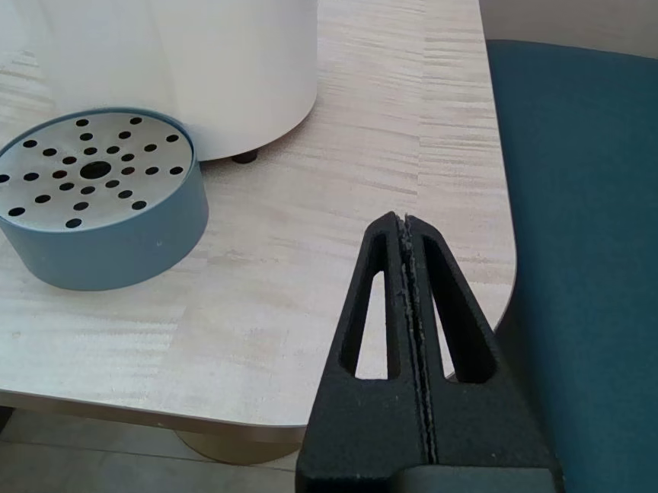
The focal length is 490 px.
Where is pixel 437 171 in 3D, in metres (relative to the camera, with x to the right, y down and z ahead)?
(0.083, -0.057, 0.369)

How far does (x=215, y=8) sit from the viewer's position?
290 mm

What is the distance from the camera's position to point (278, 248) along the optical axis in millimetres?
314

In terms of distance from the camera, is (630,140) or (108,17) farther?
(630,140)

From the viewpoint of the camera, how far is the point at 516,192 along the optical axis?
78.5cm

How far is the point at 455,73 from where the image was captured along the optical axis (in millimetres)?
478

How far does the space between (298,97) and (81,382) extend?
0.245 m

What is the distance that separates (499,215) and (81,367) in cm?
27.0

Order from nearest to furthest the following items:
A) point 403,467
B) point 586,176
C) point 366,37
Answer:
point 403,467
point 366,37
point 586,176

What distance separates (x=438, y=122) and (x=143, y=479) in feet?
2.823

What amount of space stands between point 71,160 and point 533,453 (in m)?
0.318

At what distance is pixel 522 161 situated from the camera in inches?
33.26

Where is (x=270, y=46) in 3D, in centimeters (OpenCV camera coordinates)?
(-3.8, -13.2, 32.6)

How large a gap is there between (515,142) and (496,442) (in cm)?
90.3

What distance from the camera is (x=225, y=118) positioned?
1.114 ft

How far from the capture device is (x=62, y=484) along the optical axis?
3.022ft

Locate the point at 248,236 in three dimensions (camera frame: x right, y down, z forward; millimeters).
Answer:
(-52, -6, 323)

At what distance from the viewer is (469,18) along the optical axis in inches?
22.51

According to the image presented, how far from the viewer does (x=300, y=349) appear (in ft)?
0.858

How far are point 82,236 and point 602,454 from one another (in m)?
0.518

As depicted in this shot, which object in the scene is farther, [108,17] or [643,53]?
[643,53]

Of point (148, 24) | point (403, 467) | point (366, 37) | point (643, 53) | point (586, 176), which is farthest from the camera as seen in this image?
point (643, 53)

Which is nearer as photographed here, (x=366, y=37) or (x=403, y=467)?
(x=403, y=467)
